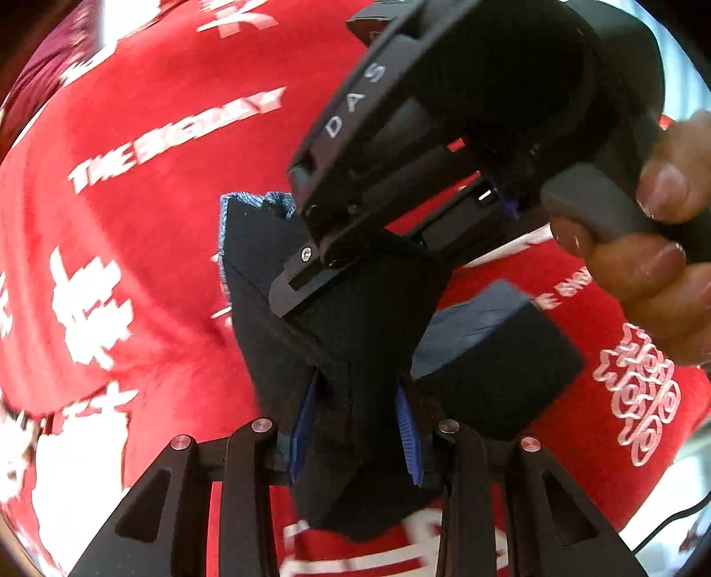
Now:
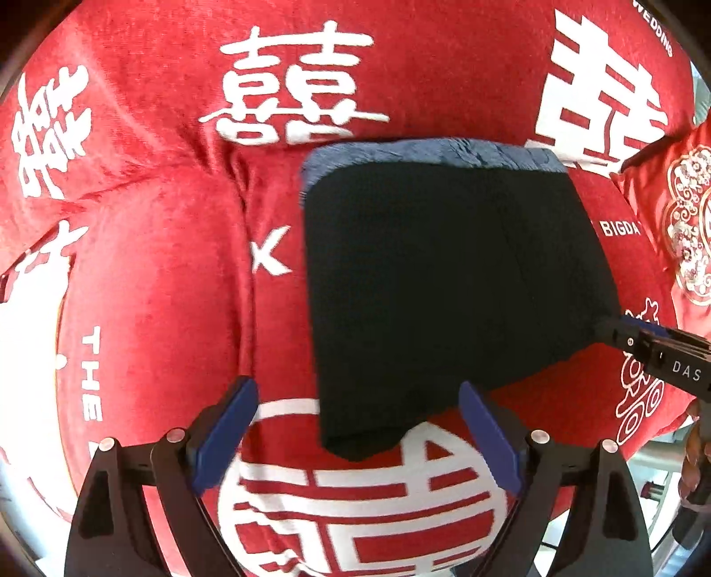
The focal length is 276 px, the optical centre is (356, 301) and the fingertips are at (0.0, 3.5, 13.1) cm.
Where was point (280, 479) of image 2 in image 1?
[324, 570]
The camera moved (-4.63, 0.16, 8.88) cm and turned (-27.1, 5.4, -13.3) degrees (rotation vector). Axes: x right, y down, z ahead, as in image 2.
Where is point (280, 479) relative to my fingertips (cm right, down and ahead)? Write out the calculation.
Same point in image 1: (324, 570)
Lens distortion: too large to triangulate
Estimated depth ~ 18.8 cm
Right of the camera ~ -6.3 cm
Down from the camera ~ 14.8 cm
Offset = (right, down, depth) - fingertips = (-6.3, 14.8, 18.8) - (0.0, 3.5, 13.1) = (-6.3, 11.3, 5.7) cm
Between the fingers? no
